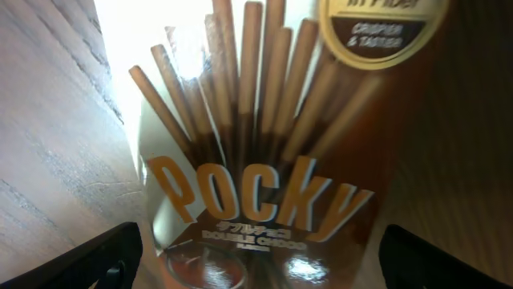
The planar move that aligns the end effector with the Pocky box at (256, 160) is 0 cm right and 4 cm up.
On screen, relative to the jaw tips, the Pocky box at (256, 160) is higher.
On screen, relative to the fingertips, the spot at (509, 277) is lower.
